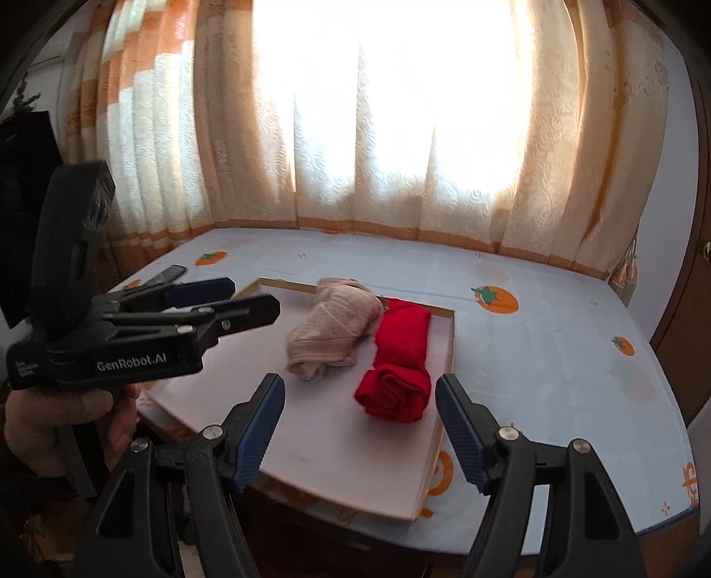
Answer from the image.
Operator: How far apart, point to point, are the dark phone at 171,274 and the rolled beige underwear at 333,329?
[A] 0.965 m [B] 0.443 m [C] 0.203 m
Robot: [B] 0.443 m
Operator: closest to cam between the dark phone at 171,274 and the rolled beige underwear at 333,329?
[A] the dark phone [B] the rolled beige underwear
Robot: [B] the rolled beige underwear
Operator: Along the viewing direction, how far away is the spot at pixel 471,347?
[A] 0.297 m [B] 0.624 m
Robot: [A] 0.297 m
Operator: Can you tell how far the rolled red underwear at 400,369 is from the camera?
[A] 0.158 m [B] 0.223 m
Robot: [B] 0.223 m
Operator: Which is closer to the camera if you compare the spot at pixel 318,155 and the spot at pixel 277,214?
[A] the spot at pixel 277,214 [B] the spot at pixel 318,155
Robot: [B] the spot at pixel 318,155
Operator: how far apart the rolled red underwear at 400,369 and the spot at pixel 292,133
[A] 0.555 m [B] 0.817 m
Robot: [A] 0.555 m
